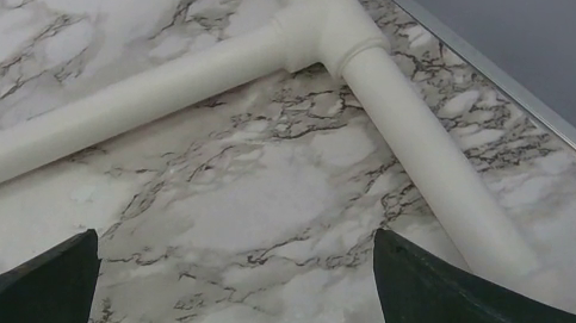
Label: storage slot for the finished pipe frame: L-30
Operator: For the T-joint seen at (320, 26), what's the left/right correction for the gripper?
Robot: 43 mm right.
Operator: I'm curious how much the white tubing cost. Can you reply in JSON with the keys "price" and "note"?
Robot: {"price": null, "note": "The photo doesn't show what the tubing cost, so I can't tell."}
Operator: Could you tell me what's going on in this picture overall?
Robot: White plastic-looking pipes joined by a fitting lie on a white surface with grey marble-like veins. Two dark gripper fingers reach in from the bottom edge, and a plain grey panel fills the top right corner.
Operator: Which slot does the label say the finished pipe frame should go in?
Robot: Slot L-30
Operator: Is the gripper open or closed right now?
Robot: The gripper is open, with a wide gap between its two fingers.
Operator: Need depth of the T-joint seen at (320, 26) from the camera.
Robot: Roughly 247 mm.
